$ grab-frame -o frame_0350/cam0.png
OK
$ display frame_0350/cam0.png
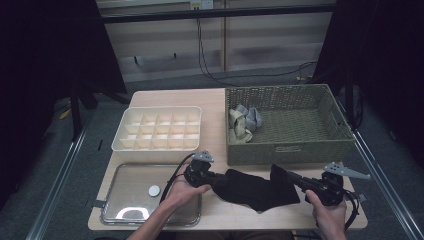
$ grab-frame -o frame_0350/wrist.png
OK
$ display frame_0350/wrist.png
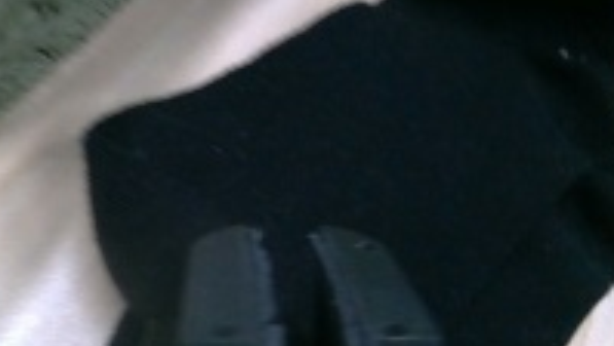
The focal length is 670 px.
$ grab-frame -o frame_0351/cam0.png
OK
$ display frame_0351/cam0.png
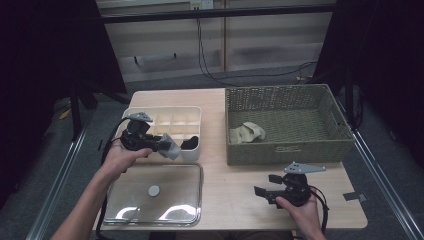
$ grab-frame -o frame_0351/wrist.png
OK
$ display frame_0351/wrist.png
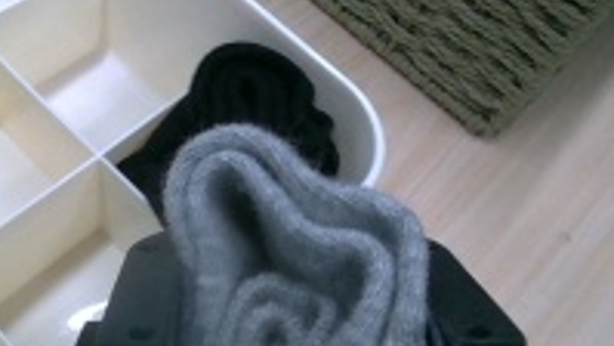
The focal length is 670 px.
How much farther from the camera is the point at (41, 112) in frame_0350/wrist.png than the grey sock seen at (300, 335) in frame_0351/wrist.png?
0.053m

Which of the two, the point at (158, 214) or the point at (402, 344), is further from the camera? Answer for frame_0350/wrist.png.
the point at (158, 214)

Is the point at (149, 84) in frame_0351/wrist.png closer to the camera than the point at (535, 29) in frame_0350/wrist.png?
no

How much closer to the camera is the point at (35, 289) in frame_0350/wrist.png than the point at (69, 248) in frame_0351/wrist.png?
0.104m

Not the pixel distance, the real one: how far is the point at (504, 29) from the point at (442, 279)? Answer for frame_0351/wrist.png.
0.203m

